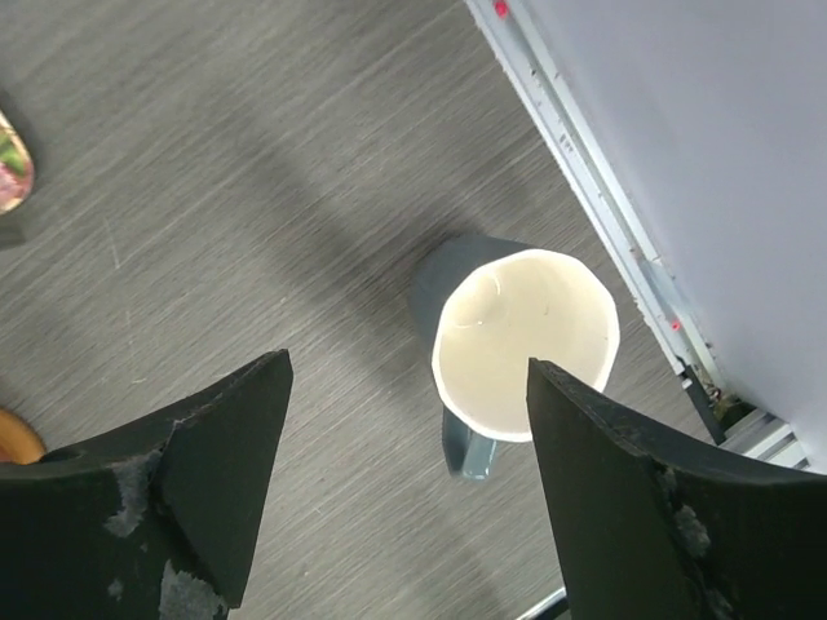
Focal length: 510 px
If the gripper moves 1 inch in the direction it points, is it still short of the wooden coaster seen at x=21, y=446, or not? Yep
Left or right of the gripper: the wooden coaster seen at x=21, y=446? Left
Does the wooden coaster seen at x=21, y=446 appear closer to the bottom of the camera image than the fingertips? Yep
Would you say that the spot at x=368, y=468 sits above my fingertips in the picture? Nope
